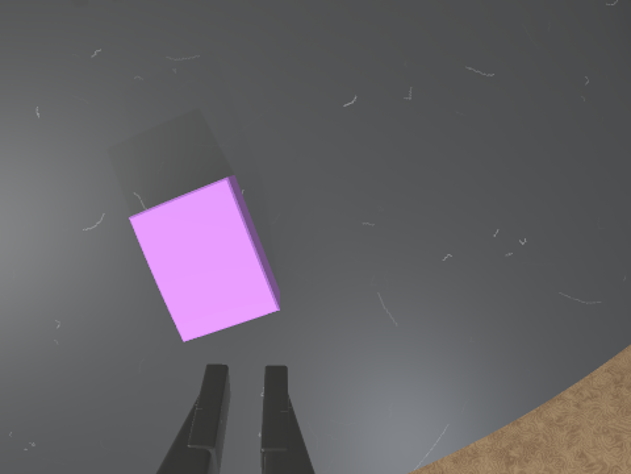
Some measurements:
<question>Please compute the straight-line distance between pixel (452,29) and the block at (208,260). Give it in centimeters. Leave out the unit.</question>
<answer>19.2</answer>
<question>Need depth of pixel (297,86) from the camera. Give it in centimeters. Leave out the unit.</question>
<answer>22.1</answer>
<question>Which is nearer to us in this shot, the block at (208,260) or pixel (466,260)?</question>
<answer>block at (208,260)</answer>
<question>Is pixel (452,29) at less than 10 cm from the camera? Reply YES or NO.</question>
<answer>NO</answer>
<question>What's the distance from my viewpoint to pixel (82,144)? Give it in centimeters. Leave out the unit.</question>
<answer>21.7</answer>
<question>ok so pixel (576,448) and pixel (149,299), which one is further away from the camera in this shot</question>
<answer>pixel (576,448)</answer>
